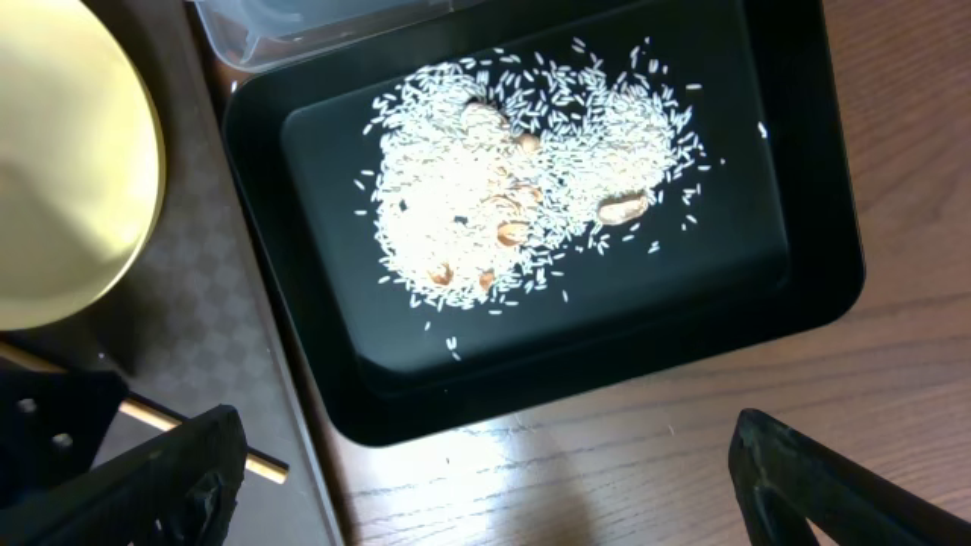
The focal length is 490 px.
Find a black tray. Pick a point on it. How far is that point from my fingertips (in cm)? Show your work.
Where the fingertips would meet: at (479, 451), depth ~ 9.5 cm
Black tray: at (753, 278), depth ~ 27.3 cm
Ahead = object depth - fingertip depth = 27.3 - 9.5 = 17.8 cm
Right of the fingertips ~ 15.2 cm
Down from the fingertips ~ -3.0 cm
Straight-line distance = sqrt(ahead**2 + right**2 + down**2) = sqrt(17.8**2 + 15.2**2 + (-3.0)**2) = 23.6 cm
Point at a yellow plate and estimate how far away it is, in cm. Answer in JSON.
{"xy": [82, 184], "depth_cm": 26.1}
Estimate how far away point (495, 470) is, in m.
0.297
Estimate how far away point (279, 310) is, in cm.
27.6
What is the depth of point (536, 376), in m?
0.270
